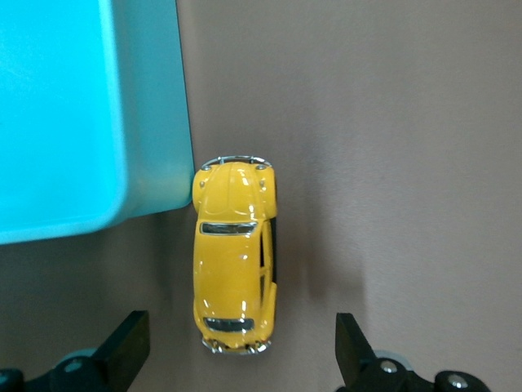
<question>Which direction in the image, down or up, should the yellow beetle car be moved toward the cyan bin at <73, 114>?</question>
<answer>Up</answer>
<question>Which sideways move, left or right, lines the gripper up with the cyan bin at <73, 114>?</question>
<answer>Left</answer>
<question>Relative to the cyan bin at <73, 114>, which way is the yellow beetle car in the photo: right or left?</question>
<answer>Right</answer>
